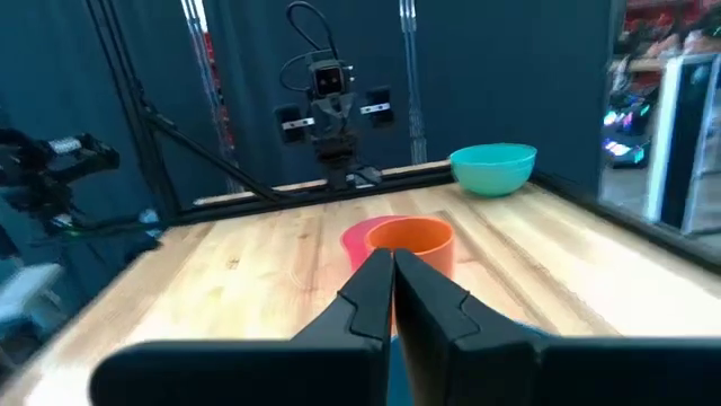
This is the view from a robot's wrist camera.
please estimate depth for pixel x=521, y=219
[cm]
approx. 55.7 centimeters
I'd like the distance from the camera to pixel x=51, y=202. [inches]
approx. 24.5 inches
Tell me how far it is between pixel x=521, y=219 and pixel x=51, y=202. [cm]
approx. 78.1 centimeters
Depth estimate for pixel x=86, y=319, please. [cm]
approx. 46.2 centimeters
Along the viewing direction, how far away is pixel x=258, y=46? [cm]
approx. 147.2 centimeters
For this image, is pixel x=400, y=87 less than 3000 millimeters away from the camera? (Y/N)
Y
